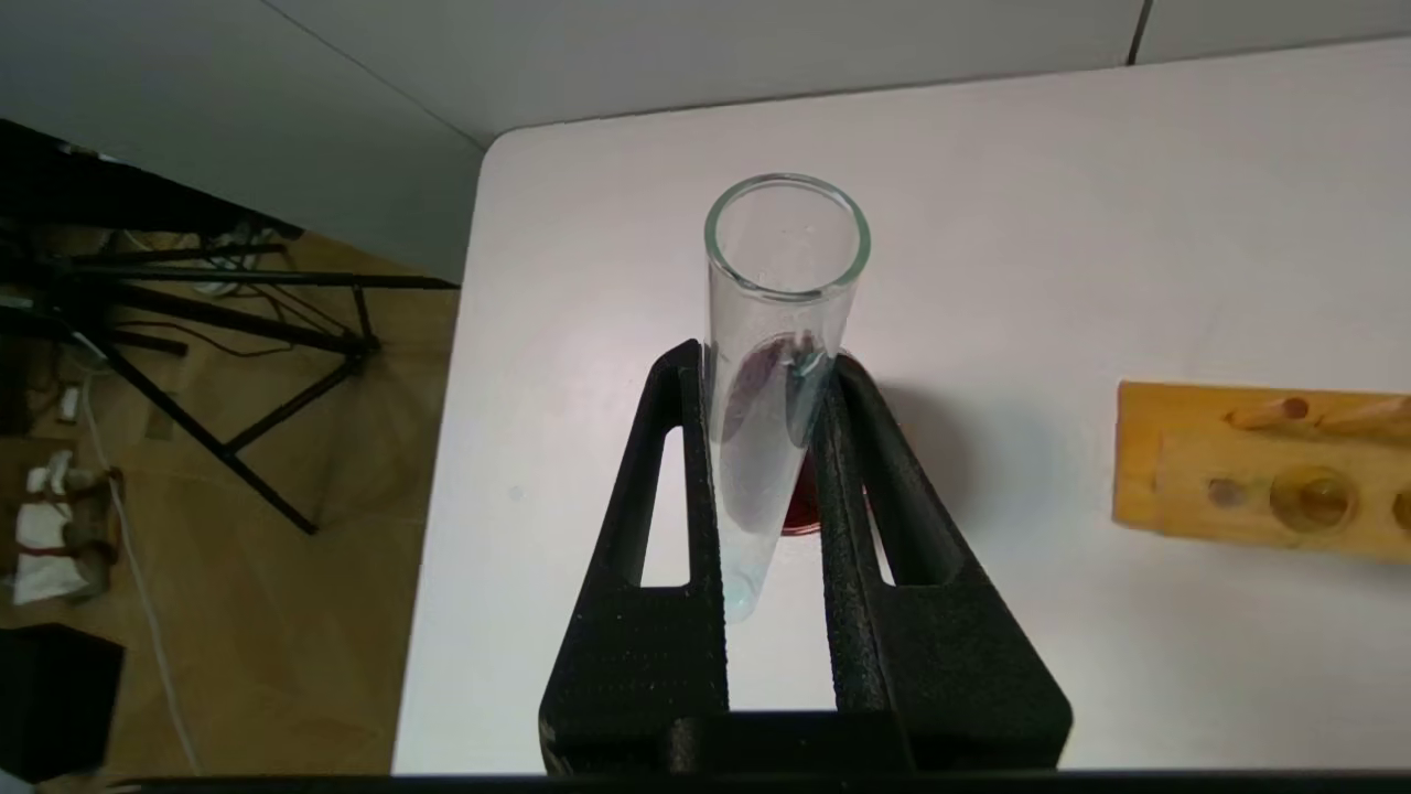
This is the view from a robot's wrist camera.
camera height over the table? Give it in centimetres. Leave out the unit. 37.4
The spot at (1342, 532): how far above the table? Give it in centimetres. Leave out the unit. 8.6
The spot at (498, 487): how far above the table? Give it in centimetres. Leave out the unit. 0.0
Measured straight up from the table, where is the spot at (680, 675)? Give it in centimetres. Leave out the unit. 30.4
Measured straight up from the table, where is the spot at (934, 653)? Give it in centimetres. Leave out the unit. 29.4
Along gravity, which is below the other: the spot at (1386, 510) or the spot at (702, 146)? spot at (702, 146)
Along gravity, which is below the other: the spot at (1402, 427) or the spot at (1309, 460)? spot at (1402, 427)
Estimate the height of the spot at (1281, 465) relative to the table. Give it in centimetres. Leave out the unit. 9.0
